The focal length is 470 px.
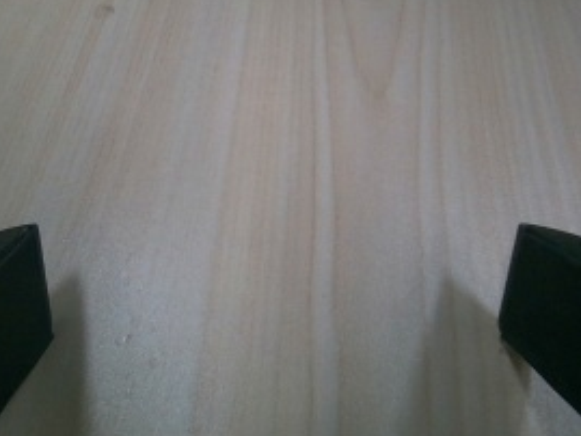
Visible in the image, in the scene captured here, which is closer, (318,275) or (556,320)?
(556,320)

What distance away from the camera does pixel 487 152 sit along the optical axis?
0.125m

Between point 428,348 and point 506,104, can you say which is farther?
point 506,104

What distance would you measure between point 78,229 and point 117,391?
37 millimetres

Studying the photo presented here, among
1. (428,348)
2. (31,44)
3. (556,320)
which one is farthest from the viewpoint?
(31,44)

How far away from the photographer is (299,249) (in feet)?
0.350

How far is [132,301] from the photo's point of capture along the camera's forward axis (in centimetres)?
9.6

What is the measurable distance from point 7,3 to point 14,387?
0.386ft

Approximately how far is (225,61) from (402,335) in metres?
0.084

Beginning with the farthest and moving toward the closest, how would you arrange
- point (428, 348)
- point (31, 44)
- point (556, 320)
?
1. point (31, 44)
2. point (428, 348)
3. point (556, 320)

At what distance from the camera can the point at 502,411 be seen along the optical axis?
0.097m

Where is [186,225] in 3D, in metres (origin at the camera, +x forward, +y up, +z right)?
(0.105, -0.002, -0.024)

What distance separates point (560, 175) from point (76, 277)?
0.387 ft

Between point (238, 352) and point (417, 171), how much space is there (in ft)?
0.204

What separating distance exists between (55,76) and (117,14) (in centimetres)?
2.9

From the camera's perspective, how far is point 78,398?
0.086m

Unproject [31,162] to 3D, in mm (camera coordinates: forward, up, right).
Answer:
(107, 13, -63)

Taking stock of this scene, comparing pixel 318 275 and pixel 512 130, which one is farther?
pixel 512 130

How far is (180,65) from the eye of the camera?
0.126 meters

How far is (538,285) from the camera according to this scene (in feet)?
0.258

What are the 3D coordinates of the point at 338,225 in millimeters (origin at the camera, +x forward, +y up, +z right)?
(111, -2, 10)

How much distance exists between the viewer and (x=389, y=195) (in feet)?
0.381

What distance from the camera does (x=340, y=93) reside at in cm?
12.8
